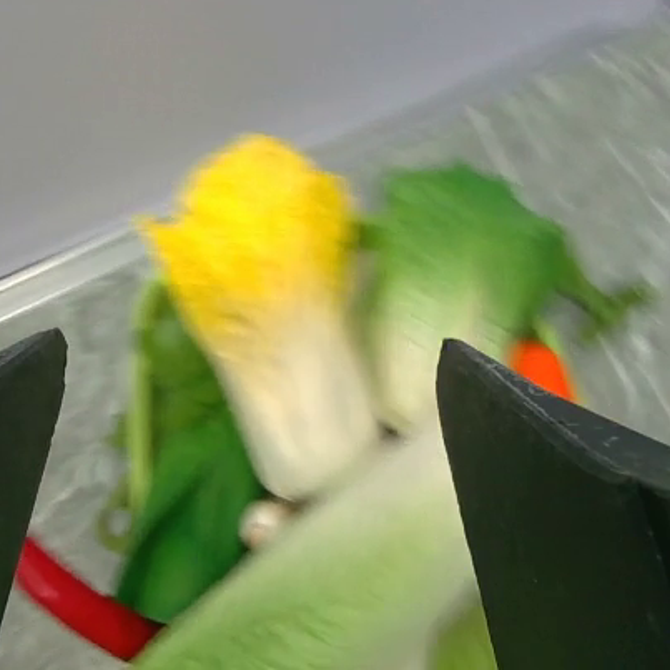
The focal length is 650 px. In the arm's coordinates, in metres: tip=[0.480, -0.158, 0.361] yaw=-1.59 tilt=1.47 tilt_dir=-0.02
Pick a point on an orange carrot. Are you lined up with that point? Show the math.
Orange carrot: at (534, 361)
Spot straight below the gripper: (276, 536)
Error right in the image ≈ 0.156 m
Error up in the image ≈ 0.111 m
Image right, in the arm's axes = (cos(yaw), sin(yaw)) = (cos(-1.59), sin(-1.59)) = (-0.019, -1.000)
Image up, in the arm's axes = (-sin(yaw), cos(yaw)) = (1.000, -0.019)
Move = error right · image right + error up · image up = 0.156 · (-0.019, -1.000) + 0.111 · (1.000, -0.019) = (0.108, -0.158) m
New position = tip + move = (0.480, -0.158) + (0.108, -0.158) = (0.588, -0.316) m
Length of the move = √(0.108² + (-0.158)²) = 0.191 m
Lined up (within 0.02 m)? 0.191 ≥ 0.02, so no
